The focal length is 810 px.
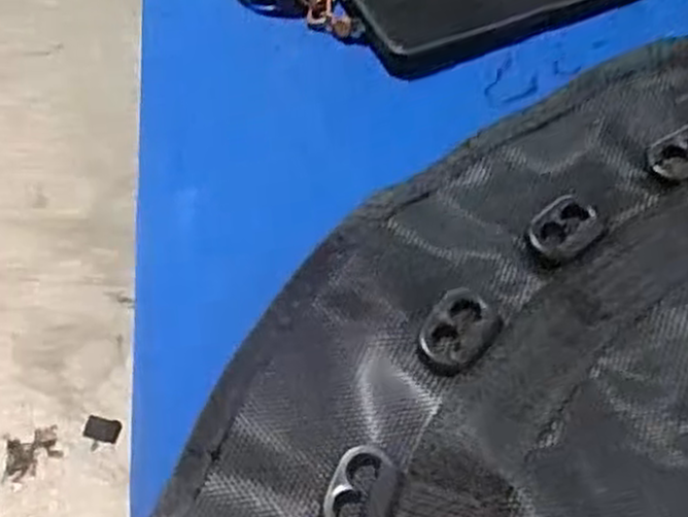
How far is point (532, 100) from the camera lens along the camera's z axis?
1.508 feet

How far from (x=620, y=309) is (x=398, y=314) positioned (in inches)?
4.14

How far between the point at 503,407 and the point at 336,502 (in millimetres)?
79

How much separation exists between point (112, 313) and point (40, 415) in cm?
19.1

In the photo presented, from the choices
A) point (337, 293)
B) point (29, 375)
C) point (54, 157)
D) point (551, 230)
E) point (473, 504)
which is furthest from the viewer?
point (54, 157)

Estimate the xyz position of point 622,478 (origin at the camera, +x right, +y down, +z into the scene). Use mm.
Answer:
(110, 89, 340)

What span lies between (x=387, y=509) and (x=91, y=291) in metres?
0.981

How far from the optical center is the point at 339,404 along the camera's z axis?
0.339 metres

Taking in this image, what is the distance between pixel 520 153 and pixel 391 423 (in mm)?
173

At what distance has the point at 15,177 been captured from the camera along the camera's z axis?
1315mm

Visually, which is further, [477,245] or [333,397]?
[477,245]

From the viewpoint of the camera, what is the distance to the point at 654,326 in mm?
388

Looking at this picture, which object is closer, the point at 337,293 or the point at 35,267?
the point at 337,293

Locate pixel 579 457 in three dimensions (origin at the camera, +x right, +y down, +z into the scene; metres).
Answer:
(0.093, 0.081, 0.339)

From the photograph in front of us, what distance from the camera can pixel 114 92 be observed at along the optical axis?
57.27 inches

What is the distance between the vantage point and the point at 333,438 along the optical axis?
332mm

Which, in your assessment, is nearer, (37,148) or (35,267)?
(35,267)

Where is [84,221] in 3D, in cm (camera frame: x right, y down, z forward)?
(-42.0, -6.1, 127.7)

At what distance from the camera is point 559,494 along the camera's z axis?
0.329m

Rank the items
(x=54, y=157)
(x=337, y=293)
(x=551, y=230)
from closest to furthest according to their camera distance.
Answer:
(x=337, y=293)
(x=551, y=230)
(x=54, y=157)

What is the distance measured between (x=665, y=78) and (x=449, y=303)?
0.206 metres

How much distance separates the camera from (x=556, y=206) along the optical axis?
40.6cm

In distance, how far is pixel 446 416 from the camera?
13.24 inches
